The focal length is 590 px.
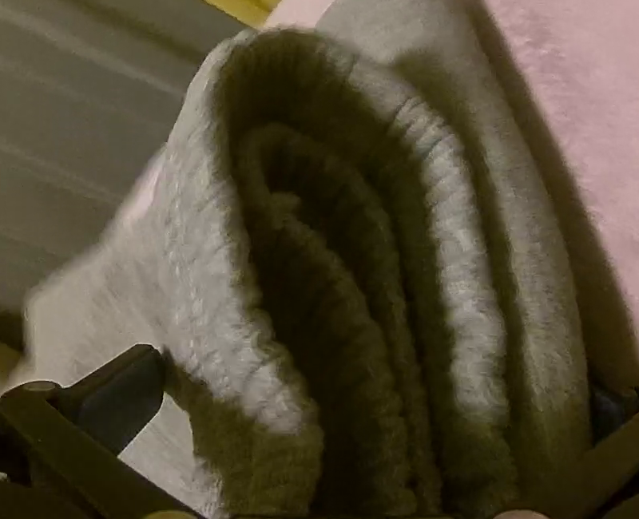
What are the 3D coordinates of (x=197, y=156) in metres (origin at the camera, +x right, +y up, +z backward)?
(-0.024, 0.020, -0.115)

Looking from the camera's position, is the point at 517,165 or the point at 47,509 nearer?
the point at 47,509

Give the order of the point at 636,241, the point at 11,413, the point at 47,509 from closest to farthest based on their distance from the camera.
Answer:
the point at 47,509 < the point at 11,413 < the point at 636,241

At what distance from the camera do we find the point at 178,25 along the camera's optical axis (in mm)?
1036

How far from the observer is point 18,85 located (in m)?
1.08

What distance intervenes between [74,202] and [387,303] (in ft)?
4.50

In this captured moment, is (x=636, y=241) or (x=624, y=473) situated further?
(x=636, y=241)

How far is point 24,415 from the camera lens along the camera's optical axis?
0.08m

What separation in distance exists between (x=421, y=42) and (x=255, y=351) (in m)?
0.11

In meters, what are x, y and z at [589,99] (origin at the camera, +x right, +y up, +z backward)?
(0.071, 0.042, -0.141)

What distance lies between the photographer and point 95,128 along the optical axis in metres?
1.19

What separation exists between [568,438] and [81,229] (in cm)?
147.5

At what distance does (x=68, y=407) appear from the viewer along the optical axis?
0.306 ft

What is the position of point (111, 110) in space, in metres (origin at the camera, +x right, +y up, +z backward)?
(-0.439, 0.305, -1.163)

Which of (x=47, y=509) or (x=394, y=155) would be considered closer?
(x=47, y=509)

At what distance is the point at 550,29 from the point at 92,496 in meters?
0.17

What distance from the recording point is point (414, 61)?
0.525ft

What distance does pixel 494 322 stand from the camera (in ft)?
0.37

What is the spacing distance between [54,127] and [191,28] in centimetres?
38.8

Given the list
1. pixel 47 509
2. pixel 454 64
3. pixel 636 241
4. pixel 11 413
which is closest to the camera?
pixel 47 509

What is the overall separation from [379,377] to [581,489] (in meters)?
0.05

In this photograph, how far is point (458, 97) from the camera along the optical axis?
5.72 inches

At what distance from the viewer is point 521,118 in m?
0.16
